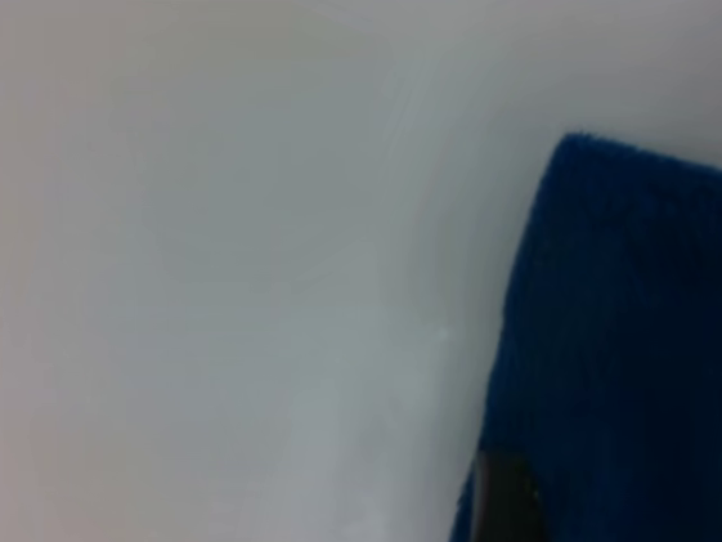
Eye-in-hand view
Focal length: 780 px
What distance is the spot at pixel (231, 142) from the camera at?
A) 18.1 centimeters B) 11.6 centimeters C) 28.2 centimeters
A
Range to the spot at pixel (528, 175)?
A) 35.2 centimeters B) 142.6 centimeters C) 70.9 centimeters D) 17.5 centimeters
D
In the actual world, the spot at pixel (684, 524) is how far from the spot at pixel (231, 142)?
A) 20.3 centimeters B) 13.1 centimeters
B
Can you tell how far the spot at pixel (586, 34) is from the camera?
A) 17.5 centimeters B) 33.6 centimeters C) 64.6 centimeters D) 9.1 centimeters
A
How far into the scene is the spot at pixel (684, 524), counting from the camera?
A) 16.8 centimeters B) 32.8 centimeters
A
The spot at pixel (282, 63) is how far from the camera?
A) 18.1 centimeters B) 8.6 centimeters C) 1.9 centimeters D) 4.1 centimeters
A
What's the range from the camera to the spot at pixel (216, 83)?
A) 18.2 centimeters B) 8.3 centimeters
A
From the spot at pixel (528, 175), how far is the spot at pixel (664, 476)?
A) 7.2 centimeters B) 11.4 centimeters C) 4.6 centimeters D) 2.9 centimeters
A
